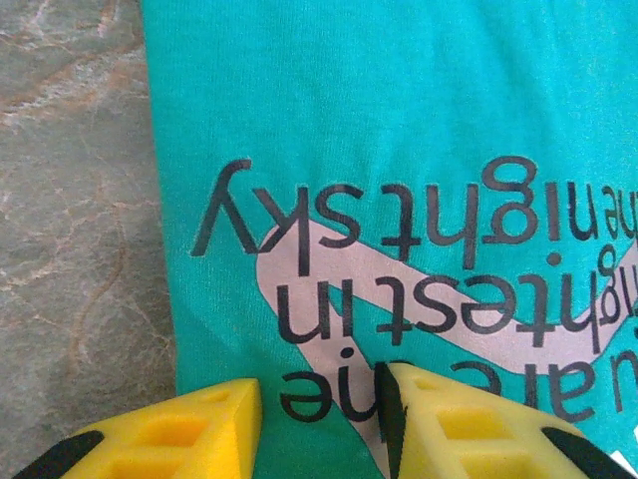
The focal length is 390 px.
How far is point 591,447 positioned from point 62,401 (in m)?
0.10

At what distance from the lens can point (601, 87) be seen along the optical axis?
0.404ft

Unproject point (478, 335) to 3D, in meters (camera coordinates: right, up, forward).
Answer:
(0.044, -0.026, 0.105)

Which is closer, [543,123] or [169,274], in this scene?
[169,274]

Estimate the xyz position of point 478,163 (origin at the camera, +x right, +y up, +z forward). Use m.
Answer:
(0.046, 0.022, 0.109)

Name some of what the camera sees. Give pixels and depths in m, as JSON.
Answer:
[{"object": "flat printed cloth", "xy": [399, 120], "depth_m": 0.105}]

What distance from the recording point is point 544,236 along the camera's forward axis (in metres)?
0.11

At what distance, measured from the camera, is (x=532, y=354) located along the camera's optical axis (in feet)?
0.35

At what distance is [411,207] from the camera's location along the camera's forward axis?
0.10 meters

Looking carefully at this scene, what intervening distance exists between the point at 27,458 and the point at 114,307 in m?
0.04

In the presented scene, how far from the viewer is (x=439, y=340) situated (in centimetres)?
10.3

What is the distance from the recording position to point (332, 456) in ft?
0.32

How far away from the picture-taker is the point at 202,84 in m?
0.10

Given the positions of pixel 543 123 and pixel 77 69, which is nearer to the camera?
pixel 77 69

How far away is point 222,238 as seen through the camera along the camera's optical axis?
9.4 cm

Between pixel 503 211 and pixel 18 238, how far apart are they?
0.12m

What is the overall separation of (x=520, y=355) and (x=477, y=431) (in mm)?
45

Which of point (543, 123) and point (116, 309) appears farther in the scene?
point (543, 123)
